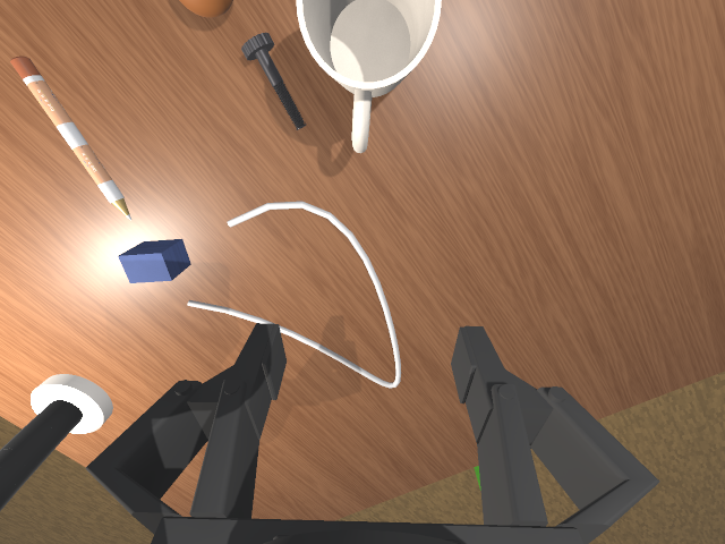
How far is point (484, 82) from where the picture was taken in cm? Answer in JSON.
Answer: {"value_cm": 26.1}
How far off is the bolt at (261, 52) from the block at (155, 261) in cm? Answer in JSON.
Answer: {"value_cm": 20.0}
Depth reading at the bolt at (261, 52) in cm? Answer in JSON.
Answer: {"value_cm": 24.3}
